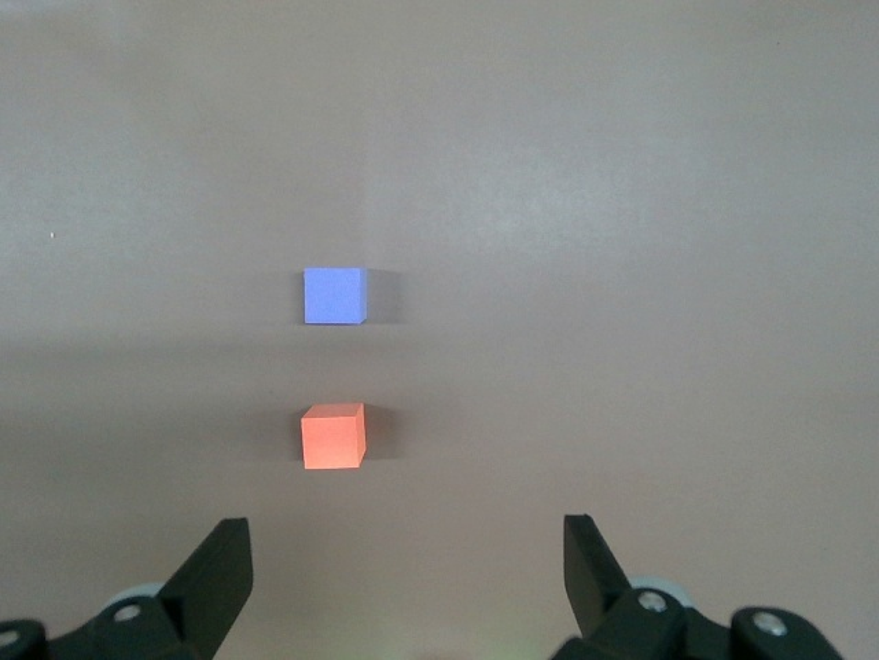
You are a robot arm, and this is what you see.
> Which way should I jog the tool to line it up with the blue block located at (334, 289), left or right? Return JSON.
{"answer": "left"}
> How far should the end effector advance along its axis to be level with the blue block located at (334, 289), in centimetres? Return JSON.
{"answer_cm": 42.1}
